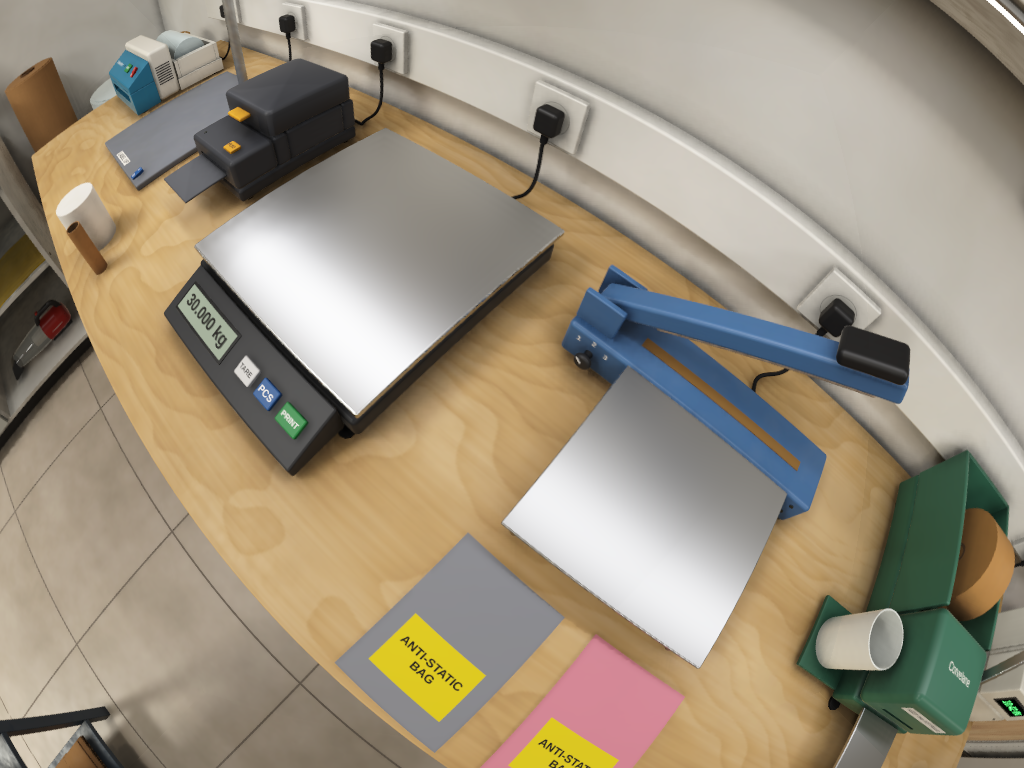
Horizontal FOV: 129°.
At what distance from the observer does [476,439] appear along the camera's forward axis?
48.5 centimetres

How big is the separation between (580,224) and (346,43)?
591mm

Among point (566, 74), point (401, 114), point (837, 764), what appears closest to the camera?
point (837, 764)

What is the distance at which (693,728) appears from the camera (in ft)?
1.188

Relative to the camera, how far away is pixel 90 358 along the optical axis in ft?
4.202

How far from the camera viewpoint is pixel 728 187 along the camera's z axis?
47.3 cm

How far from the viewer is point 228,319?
45.7cm

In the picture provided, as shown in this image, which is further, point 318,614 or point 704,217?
point 704,217

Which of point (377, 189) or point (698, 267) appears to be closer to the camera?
point (377, 189)

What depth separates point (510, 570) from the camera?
426 mm

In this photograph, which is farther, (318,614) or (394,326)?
(394,326)

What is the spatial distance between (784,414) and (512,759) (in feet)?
1.791

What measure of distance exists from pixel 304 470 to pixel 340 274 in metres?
0.220

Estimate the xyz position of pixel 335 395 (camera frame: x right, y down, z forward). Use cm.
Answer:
(-17.0, 1.1, 41.7)

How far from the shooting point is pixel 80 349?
1.258 meters

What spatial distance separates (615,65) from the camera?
0.481 m

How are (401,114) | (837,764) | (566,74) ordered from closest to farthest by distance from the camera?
(837,764) < (566,74) < (401,114)

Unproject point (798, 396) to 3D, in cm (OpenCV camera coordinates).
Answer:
(42.1, 1.8, 57.9)

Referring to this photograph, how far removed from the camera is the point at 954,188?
0.963 ft

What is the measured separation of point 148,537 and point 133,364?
1029 mm

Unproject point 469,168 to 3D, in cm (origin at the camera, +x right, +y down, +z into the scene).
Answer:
(-7.0, -35.6, 69.5)

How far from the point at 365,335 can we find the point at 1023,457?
91.5 cm

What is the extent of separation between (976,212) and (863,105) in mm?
177
